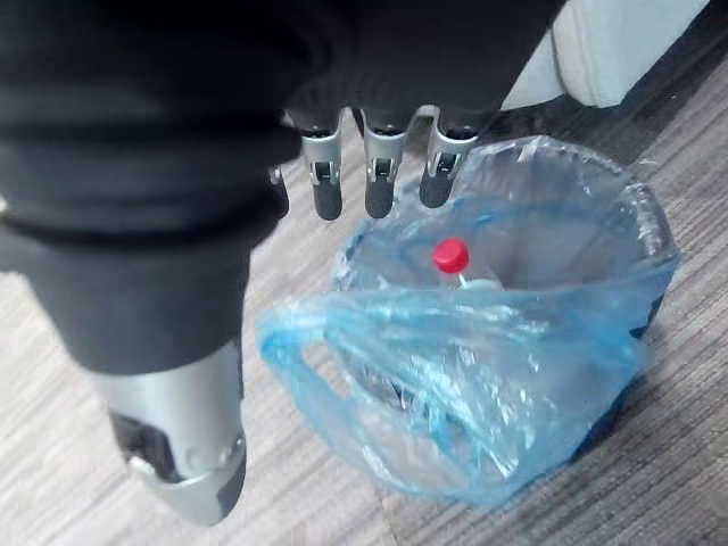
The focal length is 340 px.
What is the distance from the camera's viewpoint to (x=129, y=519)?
715mm

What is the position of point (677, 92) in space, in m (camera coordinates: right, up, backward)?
(0.482, 0.289, -0.502)

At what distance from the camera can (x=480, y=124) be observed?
0.104 m

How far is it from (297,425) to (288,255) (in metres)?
0.480

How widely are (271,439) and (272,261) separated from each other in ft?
1.651

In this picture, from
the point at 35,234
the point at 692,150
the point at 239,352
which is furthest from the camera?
the point at 692,150

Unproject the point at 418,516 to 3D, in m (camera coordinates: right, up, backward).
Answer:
(0.081, -0.294, -0.437)

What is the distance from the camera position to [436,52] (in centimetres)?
6.3

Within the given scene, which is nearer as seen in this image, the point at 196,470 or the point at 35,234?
the point at 35,234

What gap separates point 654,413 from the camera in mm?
367

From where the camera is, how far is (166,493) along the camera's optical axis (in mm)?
95

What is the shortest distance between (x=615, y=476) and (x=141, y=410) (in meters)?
0.454

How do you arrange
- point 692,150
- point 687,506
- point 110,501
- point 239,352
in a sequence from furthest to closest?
point 110,501, point 692,150, point 687,506, point 239,352

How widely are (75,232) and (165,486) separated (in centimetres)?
8.1

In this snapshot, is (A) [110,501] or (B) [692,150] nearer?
(B) [692,150]

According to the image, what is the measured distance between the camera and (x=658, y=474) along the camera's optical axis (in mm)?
339

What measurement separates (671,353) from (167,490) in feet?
1.672

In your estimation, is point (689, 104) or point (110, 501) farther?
point (110, 501)

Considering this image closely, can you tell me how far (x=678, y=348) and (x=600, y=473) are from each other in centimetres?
17.0

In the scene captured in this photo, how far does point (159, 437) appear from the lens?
0.085 m

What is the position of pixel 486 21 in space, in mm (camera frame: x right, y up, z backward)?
(30, 61, -79)

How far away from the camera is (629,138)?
0.499 m

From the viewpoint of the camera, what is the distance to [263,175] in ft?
0.172
